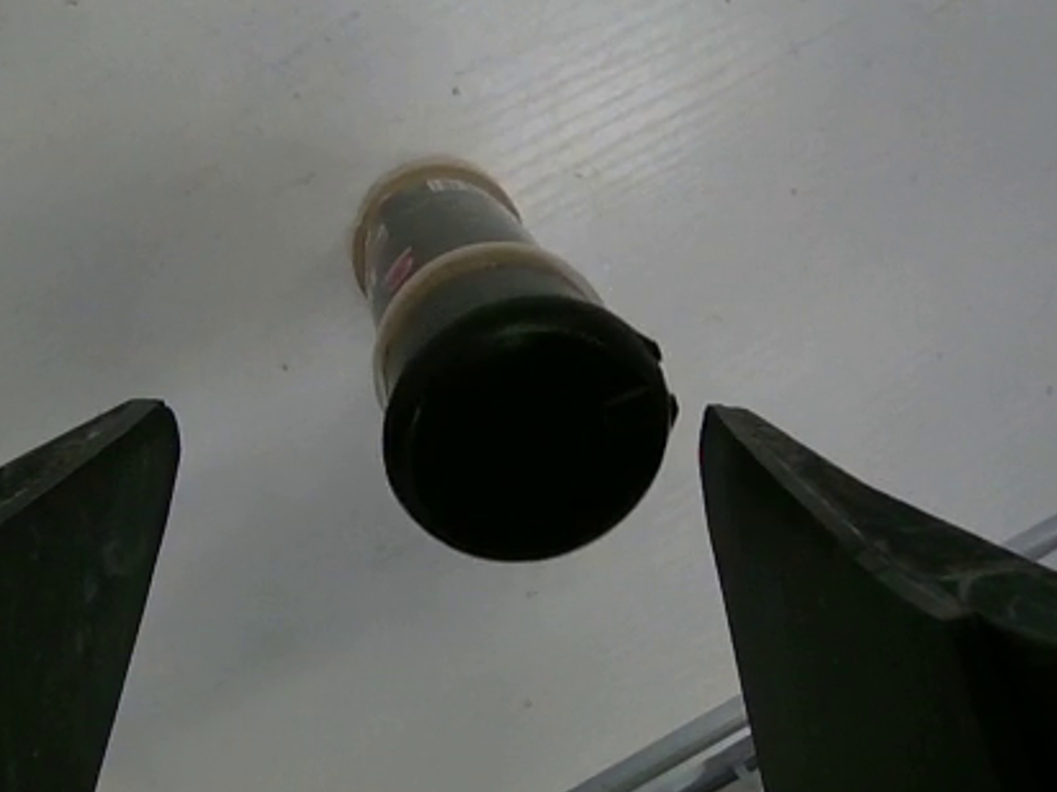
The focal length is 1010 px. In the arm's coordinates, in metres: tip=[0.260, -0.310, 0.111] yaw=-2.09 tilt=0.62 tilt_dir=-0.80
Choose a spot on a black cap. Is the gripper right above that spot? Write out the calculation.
Black cap: pixel (531, 417)
Where the gripper would land: (433, 426)
Error right in the image: about 0.011 m
Error up in the image: about 0.006 m
Image right, in the arm's axes = (cos(yaw), sin(yaw)) = (cos(-2.09), sin(-2.09)) = (-0.496, -0.868)
Image up, in the arm's axes = (-sin(yaw), cos(yaw)) = (0.868, -0.496)
Move = error right * image right + error up * image up = 0.011 * (-0.496, -0.868) + 0.006 * (0.868, -0.496) = (0.000, -0.013) m
Goal = tip + move = (0.260, -0.310) + (0.000, -0.013) = (0.260, -0.323) m
Distance to move = sqrt(0.000^2 + (-0.013)^2) = 0.013 m
Lined up (within 0.02 m)? 0.013 < 0.02, so yes
